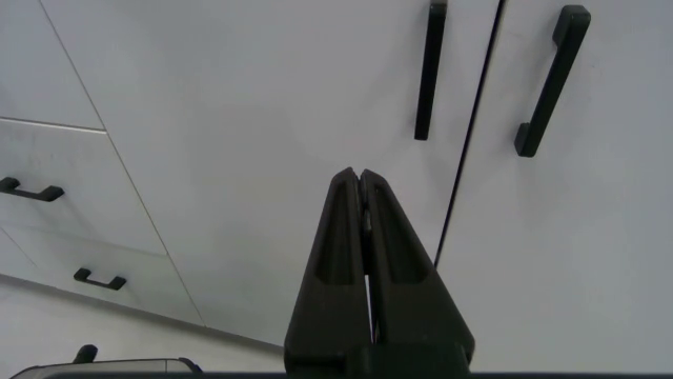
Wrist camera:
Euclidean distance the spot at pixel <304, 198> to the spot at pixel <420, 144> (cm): 15
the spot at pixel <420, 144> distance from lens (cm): 32
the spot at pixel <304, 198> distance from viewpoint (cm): 40
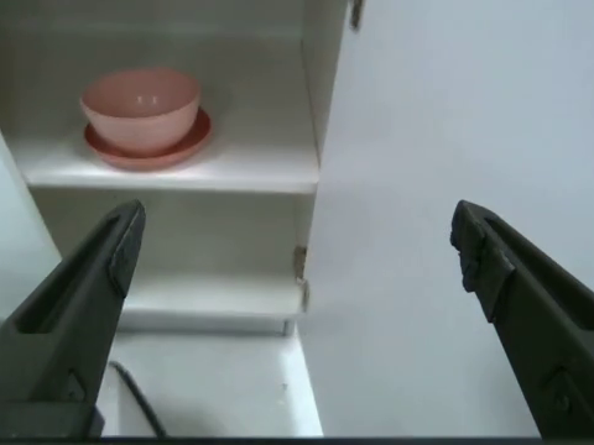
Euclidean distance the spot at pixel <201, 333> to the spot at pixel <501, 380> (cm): 64
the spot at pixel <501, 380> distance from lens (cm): 22
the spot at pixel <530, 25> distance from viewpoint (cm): 18
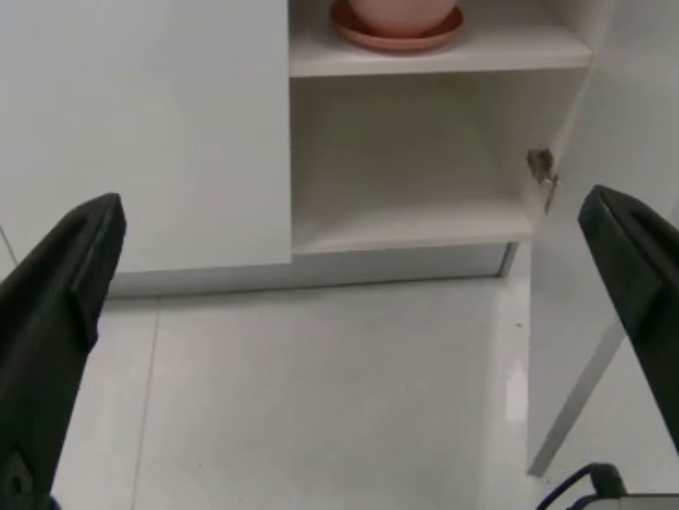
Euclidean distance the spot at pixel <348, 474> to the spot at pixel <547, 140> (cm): 53
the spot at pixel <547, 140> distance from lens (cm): 85
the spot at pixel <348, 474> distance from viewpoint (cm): 76
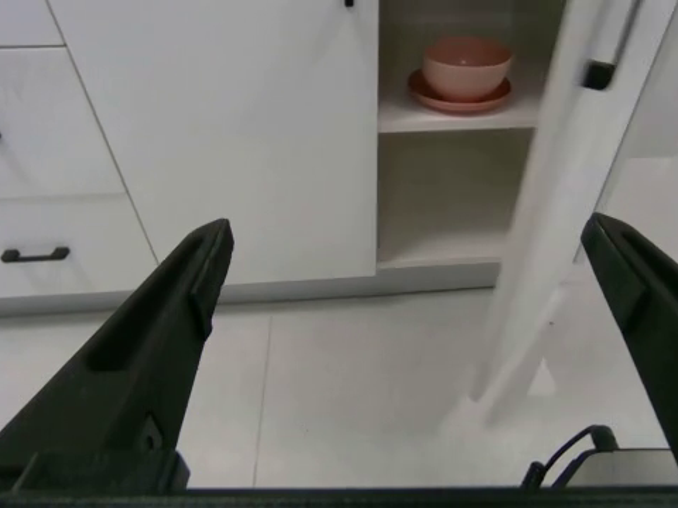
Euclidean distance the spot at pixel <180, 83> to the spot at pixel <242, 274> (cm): 34
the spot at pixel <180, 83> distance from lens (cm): 64
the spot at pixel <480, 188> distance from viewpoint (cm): 100
